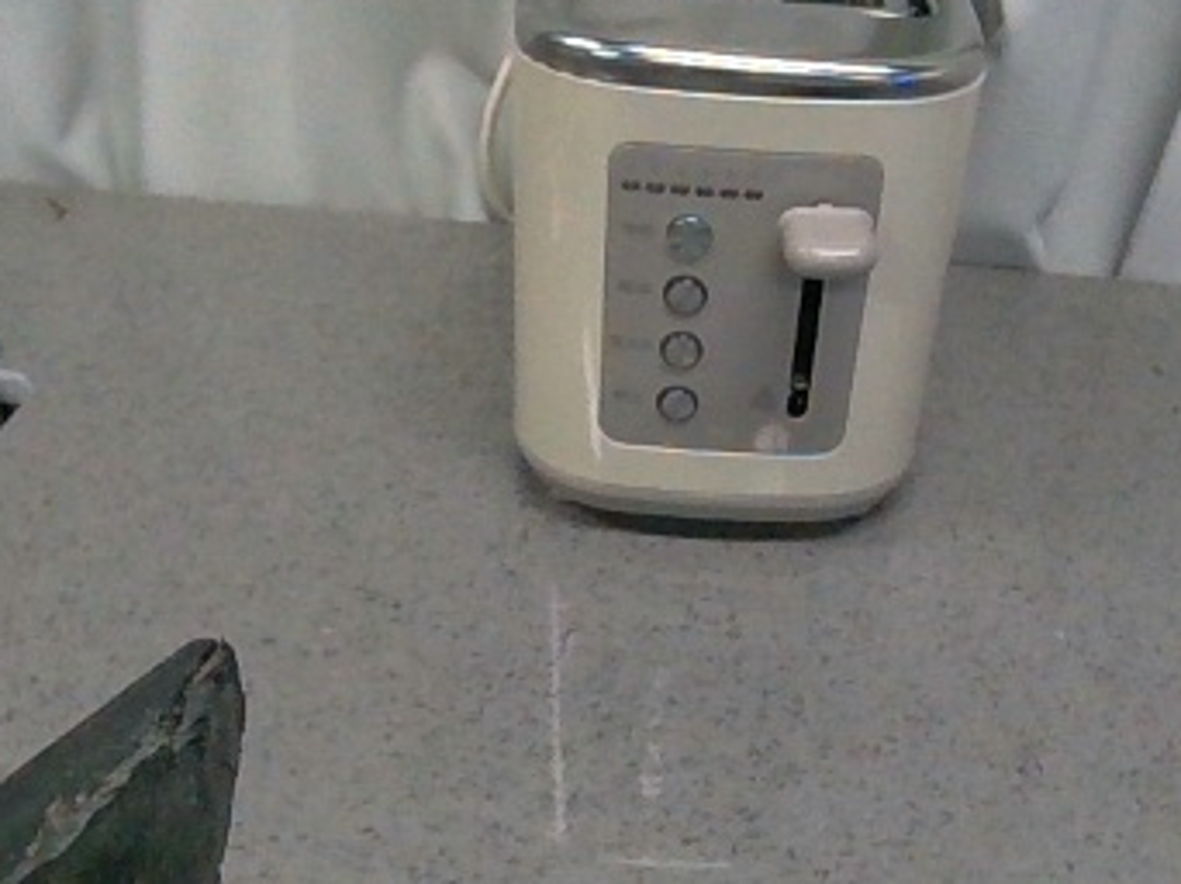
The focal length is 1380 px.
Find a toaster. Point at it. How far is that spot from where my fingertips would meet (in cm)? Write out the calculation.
Where the fingertips would meet: at (804, 688), depth ≈ 10.2 cm
Toaster: at (747, 63), depth ≈ 41.0 cm
Ahead = object depth - fingertip depth = 41.0 - 10.2 = 30.8 cm
Right of the fingertips ≈ 1.4 cm
Down from the fingertips ≈ -13.0 cm
Total distance = √(ahead² + right² + down²) = √(30.8² + 1.4² + (-13.0)²) = 33.5 cm
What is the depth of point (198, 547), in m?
0.493
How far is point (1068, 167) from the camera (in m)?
0.675
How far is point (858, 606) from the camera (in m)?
0.484
